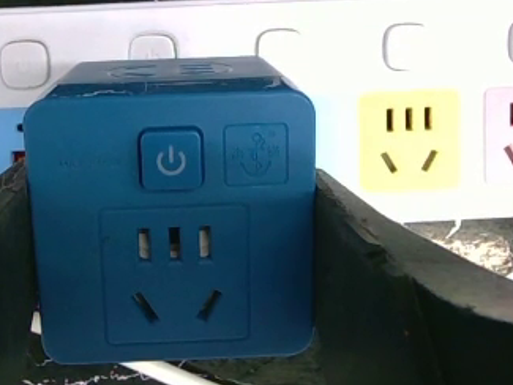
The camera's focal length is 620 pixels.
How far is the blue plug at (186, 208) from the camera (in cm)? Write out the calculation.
Physical span ~ 5.7 cm
Endpoints: (32, 215), (311, 204)
Apparent span = sqrt((311 - 32)**2 + (215 - 204)**2) = 279 px
Distance from the camera = focal length * physical span / apparent span = 620 * 5.7 / 279 = 12.7 cm
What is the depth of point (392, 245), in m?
0.096
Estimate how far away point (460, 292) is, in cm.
7.5
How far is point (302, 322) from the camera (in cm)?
13.0
